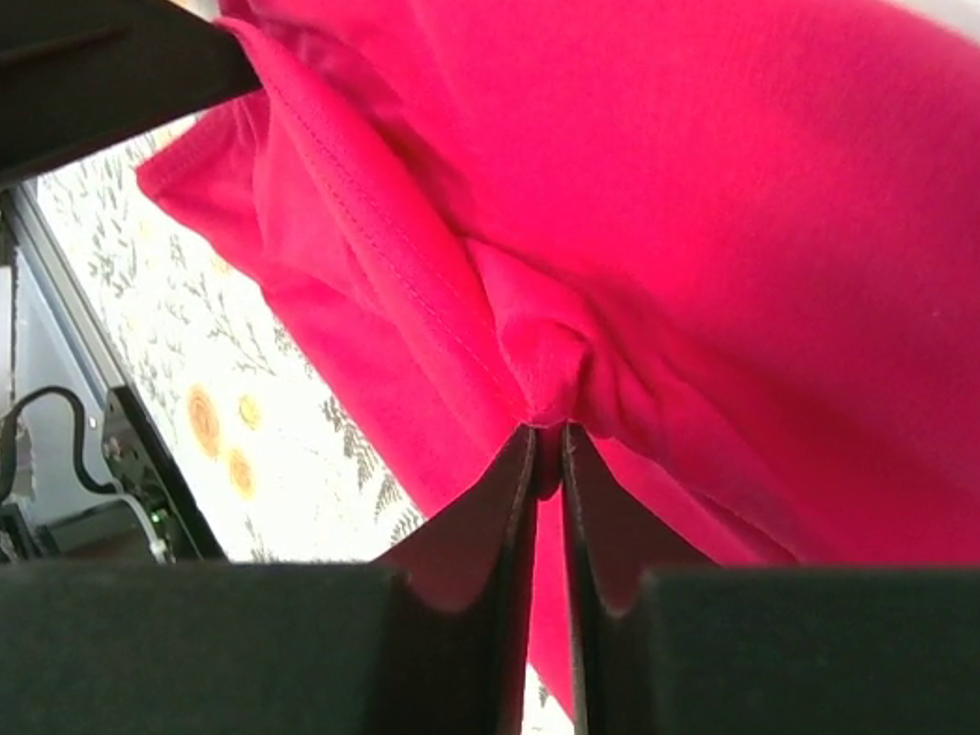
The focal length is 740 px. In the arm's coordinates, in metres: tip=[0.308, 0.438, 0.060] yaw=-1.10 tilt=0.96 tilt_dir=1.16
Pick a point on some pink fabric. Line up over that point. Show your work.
Pink fabric: at (575, 158)
Going straight down, the gripper lands at: (581, 428)
Offset right in the picture ≈ -0.013 m
Offset up in the picture ≈ 0.057 m
Picture right, in the arm's axes = (cos(yaw), sin(yaw)) = (cos(-1.10), sin(-1.10)) = (0.454, -0.891)
Picture up, in the arm's axes = (-sin(yaw), cos(yaw)) = (0.891, 0.454)
Move = offset right * picture right + offset up * picture up = -0.013 * (0.454, -0.891) + 0.057 * (0.891, 0.454) = (0.045, 0.037) m
Goal = tip + move = (0.308, 0.438) + (0.045, 0.037) = (0.353, 0.475) m
Length of the move = sqrt(0.045^2 + 0.037^2) = 0.058 m
Already lined up (within 0.02 m)? 0.058 >= 0.02, so no
